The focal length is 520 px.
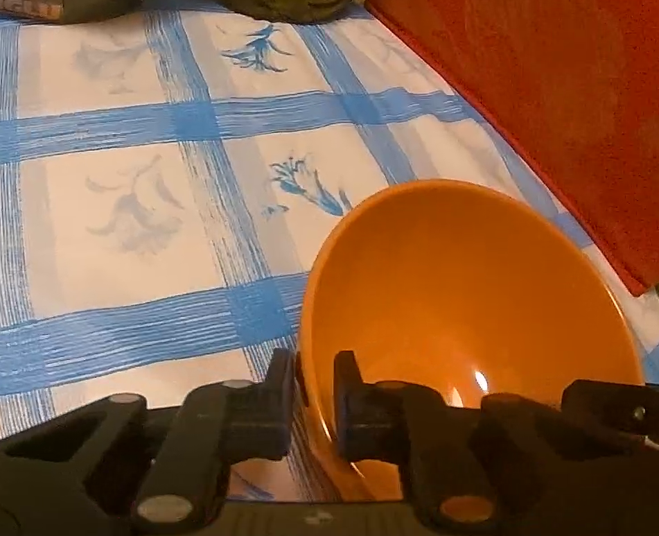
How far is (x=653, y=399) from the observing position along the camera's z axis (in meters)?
0.16

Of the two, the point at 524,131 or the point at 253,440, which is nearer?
the point at 253,440

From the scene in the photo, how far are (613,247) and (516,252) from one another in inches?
7.14

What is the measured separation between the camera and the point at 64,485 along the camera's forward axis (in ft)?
0.20

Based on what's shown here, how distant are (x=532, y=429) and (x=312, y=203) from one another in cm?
20.7

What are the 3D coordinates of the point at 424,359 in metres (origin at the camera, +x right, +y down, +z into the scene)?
(0.042, 0.041, 0.226)

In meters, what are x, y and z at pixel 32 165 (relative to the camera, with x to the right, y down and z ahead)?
(-0.150, -0.050, 0.228)

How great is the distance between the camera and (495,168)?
345 millimetres

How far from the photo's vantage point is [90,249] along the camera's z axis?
0.22 meters

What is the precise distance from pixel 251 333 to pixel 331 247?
0.08m

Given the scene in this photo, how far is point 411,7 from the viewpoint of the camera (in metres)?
0.37

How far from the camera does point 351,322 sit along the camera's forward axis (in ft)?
0.67

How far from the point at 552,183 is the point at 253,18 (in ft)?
0.83

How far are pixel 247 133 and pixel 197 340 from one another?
12.7 cm

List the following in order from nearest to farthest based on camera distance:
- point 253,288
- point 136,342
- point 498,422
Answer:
1. point 498,422
2. point 136,342
3. point 253,288

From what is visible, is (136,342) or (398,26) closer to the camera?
(136,342)

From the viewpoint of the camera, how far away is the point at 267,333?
232mm

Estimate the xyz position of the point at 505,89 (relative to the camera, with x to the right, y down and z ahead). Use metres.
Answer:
(0.131, -0.130, 0.351)

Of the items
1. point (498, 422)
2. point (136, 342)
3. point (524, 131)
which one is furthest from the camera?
point (524, 131)

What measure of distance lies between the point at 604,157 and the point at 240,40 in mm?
265

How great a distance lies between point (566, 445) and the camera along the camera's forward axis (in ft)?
0.27

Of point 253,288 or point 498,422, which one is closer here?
point 498,422

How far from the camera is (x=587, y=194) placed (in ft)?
1.12
